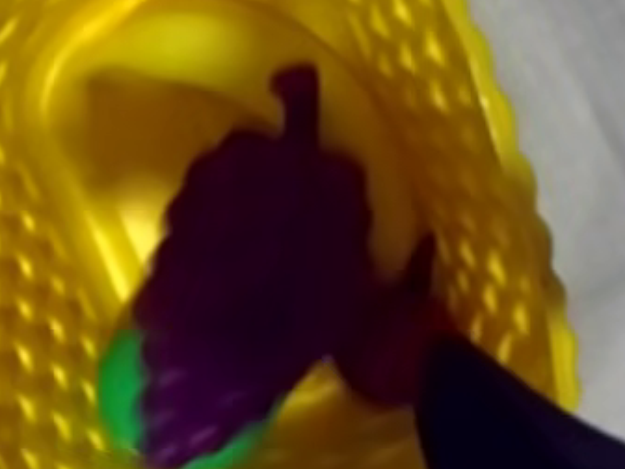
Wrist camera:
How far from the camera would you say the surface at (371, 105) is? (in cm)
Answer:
24.4 cm.
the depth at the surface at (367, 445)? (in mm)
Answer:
251 mm.
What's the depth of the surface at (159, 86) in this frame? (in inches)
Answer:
10.0 in.
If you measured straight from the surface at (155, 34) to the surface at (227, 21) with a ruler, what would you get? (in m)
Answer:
0.027 m.
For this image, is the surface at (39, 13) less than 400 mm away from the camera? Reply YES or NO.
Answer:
YES.
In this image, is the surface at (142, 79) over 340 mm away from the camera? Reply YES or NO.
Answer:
NO.
